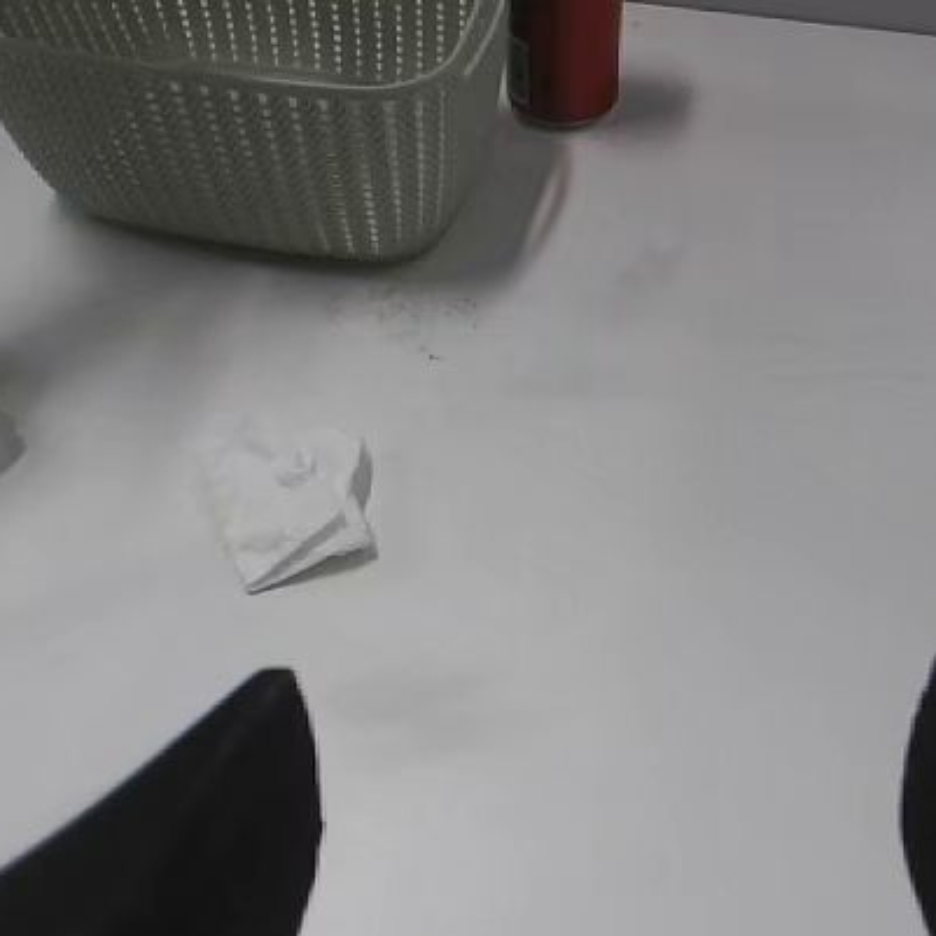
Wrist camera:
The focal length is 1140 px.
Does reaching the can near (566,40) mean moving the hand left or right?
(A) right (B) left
(B) left
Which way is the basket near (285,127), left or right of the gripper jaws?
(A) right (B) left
(B) left
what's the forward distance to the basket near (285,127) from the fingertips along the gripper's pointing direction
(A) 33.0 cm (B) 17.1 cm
(A) 33.0 cm
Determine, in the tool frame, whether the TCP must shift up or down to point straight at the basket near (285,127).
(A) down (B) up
(B) up
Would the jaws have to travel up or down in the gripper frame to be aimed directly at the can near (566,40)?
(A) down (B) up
(B) up
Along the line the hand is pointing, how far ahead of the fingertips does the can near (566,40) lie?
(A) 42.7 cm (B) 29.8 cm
(A) 42.7 cm
